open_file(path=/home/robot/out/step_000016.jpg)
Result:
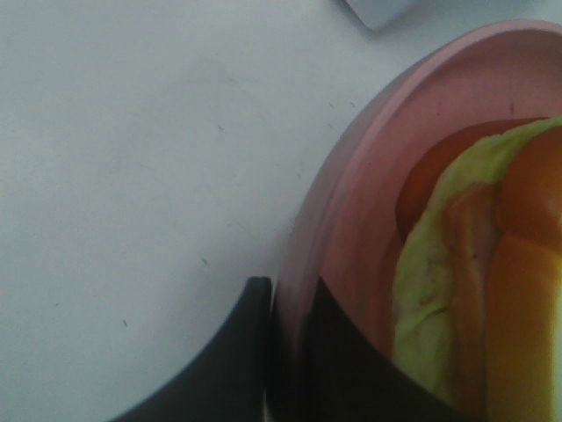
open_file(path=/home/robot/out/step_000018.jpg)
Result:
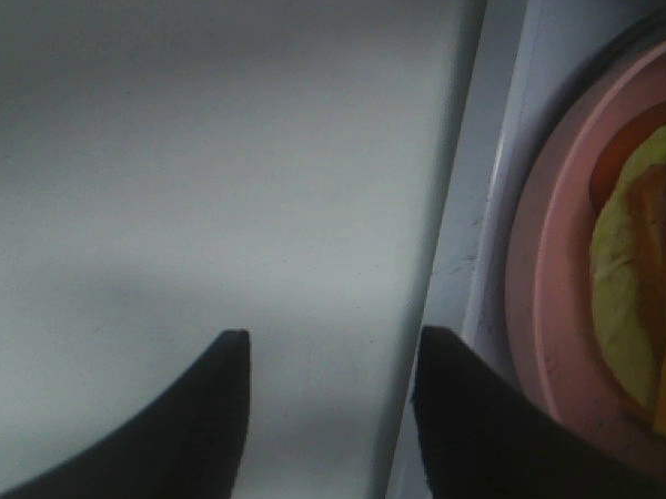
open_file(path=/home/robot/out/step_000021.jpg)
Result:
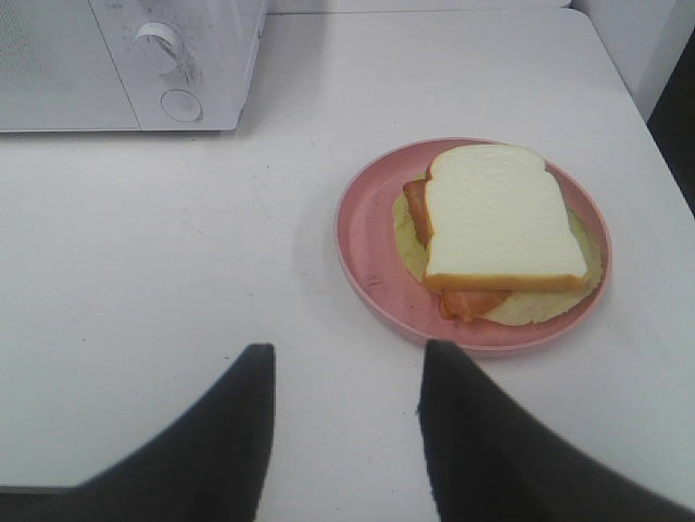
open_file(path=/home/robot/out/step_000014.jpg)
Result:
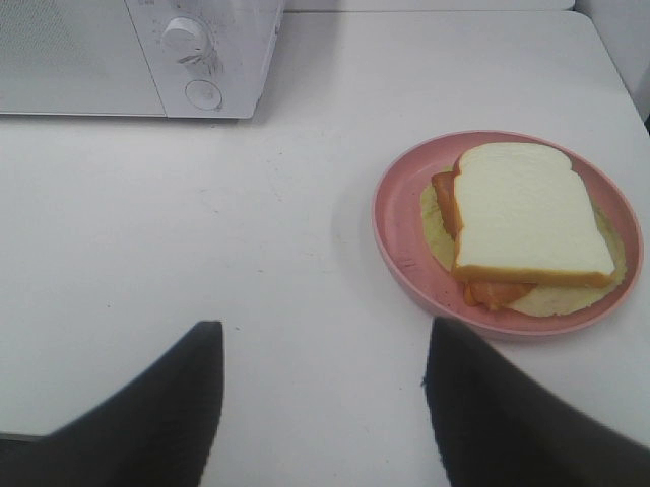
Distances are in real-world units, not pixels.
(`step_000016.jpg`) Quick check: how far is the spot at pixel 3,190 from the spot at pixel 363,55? It comes to 9.4 inches.
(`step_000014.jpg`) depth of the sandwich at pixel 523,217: About 15.0 inches from the camera.
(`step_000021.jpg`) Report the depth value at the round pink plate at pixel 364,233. Estimated at 17.7 inches.
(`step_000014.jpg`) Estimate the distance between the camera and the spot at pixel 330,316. Estimated at 15.5 inches.
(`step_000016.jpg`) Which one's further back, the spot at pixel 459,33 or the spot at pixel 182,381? The farther one is the spot at pixel 459,33.
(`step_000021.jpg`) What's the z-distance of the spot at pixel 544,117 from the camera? 22.1 inches or so.
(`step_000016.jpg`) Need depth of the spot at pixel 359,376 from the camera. The depth is 2.8 inches.
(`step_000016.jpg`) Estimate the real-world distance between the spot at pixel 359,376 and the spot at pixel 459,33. I'd say 13.2 inches.
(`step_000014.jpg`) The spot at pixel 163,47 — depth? It's roughly 18.5 inches from the lens.
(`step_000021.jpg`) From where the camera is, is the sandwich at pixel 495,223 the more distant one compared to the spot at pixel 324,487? yep
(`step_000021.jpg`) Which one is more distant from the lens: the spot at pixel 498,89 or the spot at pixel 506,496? Probably the spot at pixel 498,89.
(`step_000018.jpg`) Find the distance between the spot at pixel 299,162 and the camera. Roughly 9.6 inches.
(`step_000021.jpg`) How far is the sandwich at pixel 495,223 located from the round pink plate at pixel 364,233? I'd say 4.3 inches.
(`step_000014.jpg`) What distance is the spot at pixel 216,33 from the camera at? Roughly 17.9 inches.
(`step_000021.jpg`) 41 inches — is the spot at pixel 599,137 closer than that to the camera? yep
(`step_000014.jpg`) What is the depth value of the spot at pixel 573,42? It's roughly 24.8 inches from the lens.
